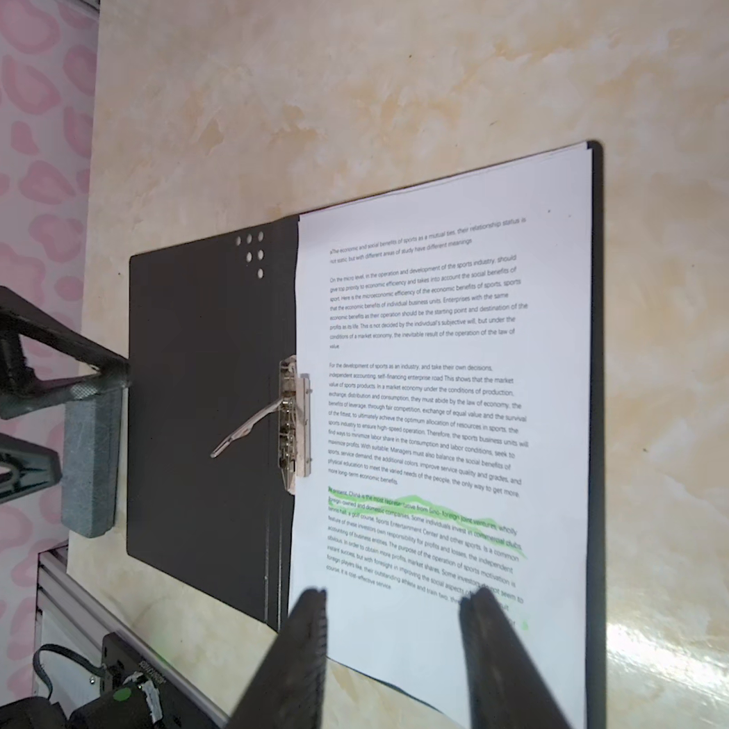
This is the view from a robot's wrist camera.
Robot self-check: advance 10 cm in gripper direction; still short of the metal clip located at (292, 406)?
yes
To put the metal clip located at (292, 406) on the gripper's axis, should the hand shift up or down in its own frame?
down
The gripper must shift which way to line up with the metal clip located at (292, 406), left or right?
left
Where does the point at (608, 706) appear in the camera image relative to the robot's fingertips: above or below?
below
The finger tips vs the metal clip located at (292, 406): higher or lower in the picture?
lower
